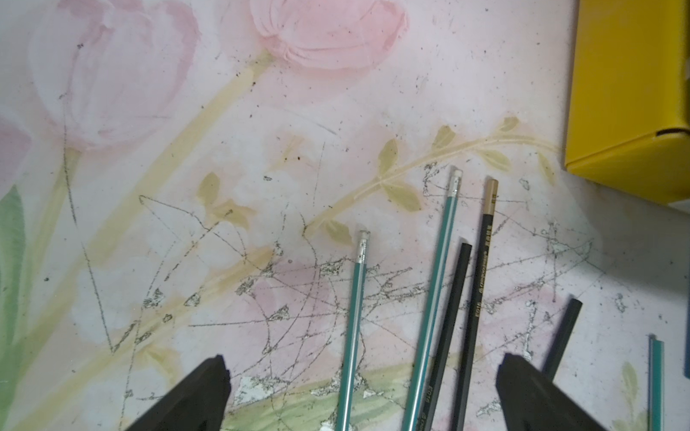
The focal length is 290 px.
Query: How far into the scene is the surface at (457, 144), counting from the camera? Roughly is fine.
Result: Looks like 21cm.
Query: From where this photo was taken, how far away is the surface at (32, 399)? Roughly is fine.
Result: I'd say 16cm.
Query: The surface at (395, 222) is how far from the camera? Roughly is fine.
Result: It's 19cm away.
